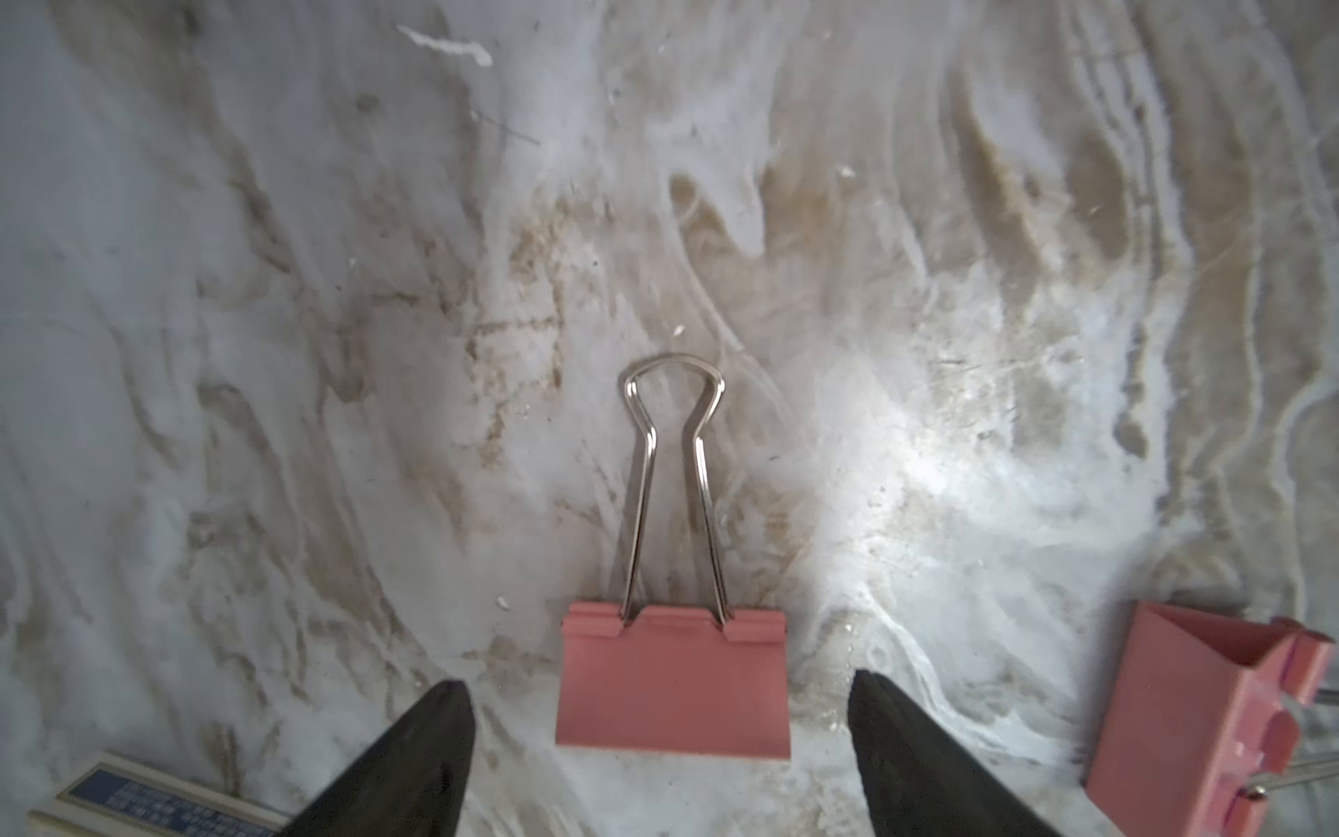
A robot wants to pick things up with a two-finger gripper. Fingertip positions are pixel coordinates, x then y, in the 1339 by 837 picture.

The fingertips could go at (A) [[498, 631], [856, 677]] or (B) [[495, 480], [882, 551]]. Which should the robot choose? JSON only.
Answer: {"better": "A", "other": "misses"}

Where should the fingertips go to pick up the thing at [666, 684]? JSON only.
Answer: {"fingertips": [[615, 781], [740, 510]]}

